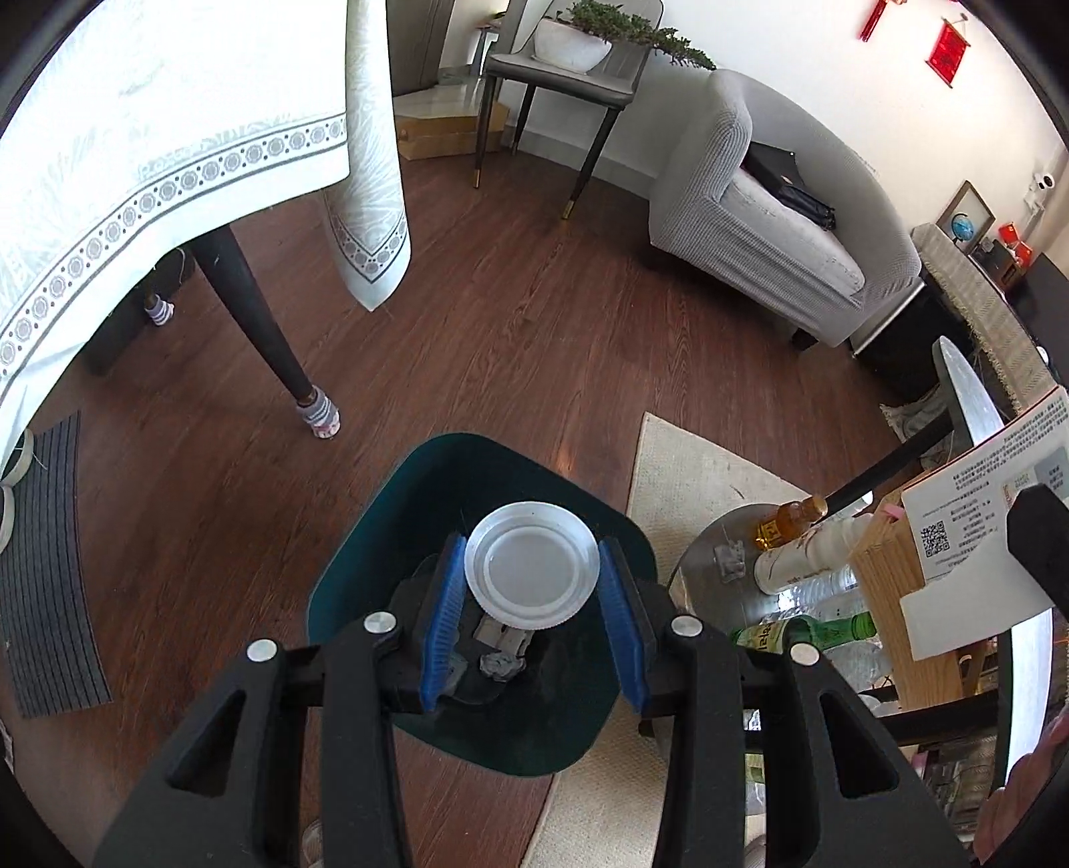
For the white plastic lid, the width is 4.1 centimeters.
Depth-wise, of the white plastic lid and the dark green bin, the nearer is the white plastic lid.
The beige rug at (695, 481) lies at a distance from the grey armchair at (769, 220) of about 65.0 centimeters.
The photo places the beige rug at a depth of 71.9 centimeters.
